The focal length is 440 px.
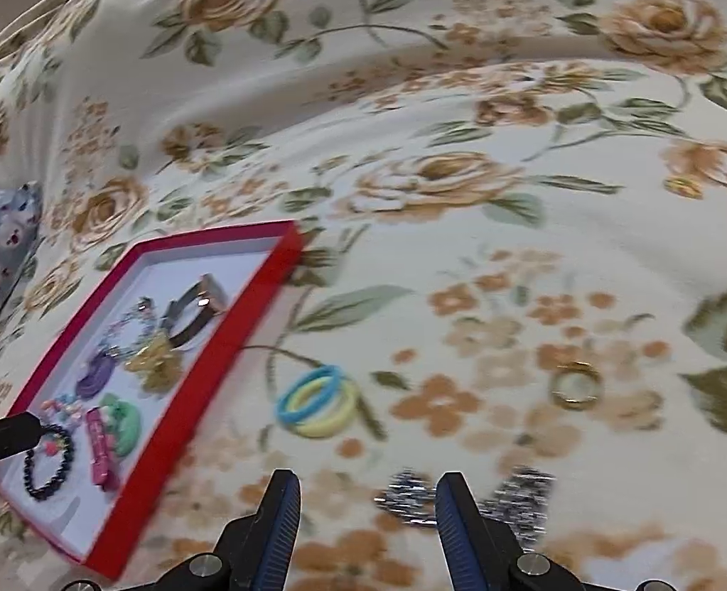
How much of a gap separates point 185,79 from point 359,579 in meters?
0.652

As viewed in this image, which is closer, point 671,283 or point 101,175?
point 671,283

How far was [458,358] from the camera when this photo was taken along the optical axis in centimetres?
21.7

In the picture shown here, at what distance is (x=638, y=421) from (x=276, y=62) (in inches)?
22.88

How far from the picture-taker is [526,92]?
425 millimetres

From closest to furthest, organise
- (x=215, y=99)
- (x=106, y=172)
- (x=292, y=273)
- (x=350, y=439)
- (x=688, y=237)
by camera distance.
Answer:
(x=350, y=439)
(x=688, y=237)
(x=292, y=273)
(x=215, y=99)
(x=106, y=172)

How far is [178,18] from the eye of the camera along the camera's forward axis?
20.19 inches

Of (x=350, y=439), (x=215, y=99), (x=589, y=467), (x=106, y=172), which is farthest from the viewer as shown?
(x=106, y=172)

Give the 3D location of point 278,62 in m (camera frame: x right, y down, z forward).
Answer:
(-0.113, -0.324, 0.533)

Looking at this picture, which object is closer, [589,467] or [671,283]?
[589,467]

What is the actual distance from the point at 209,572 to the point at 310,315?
0.734ft

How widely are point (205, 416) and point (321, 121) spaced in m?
0.429

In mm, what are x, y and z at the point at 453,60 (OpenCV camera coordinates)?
(112, -307, 498)

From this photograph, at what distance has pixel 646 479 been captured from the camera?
0.431ft

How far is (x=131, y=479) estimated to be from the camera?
0.194 metres

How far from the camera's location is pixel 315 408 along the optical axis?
0.216 m

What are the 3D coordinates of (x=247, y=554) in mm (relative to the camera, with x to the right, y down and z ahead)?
(-24, 52, 76)

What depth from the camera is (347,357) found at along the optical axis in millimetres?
244

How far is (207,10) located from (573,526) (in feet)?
2.286

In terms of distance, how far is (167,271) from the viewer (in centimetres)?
41.0

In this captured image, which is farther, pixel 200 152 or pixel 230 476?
pixel 200 152

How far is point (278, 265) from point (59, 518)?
246 millimetres

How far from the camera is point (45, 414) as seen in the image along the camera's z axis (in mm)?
293
